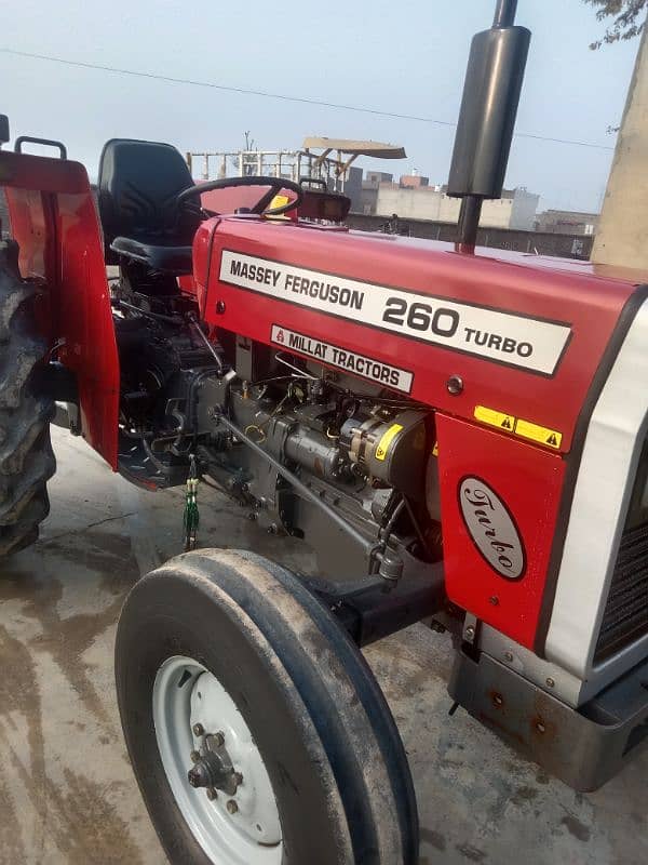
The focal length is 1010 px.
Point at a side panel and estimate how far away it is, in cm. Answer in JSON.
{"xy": [415, 311], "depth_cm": 230.0}
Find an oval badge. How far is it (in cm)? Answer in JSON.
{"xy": [491, 528], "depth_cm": 217.7}
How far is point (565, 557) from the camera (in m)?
2.041
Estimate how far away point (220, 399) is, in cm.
337.3
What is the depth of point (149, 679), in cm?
238.6
